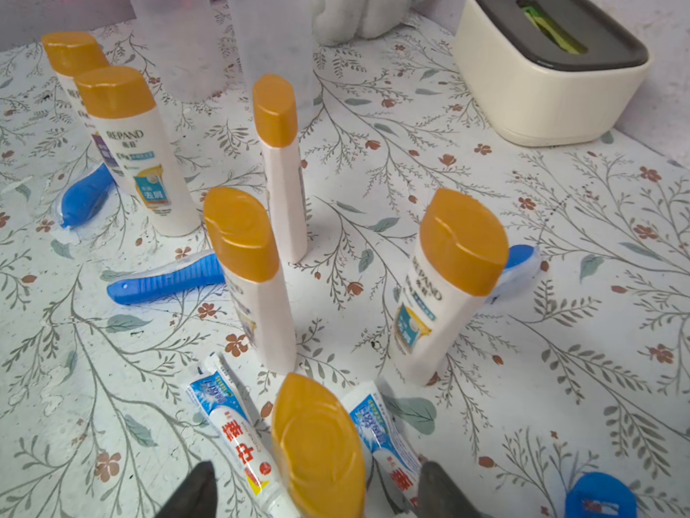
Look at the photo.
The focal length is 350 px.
Estimate the straight-line distance from the gripper tips to the white orange-capped bottle seen at (117, 97). Measure in cm. Tell me briefly. -> Around 22.4 cm to the white orange-capped bottle seen at (117, 97).
Please say distance from gripper finger tip until the toothpaste tube seen at (211, 387). Measure in cm. Tell me briefly. -> The fingertips are 14.1 cm from the toothpaste tube seen at (211, 387).
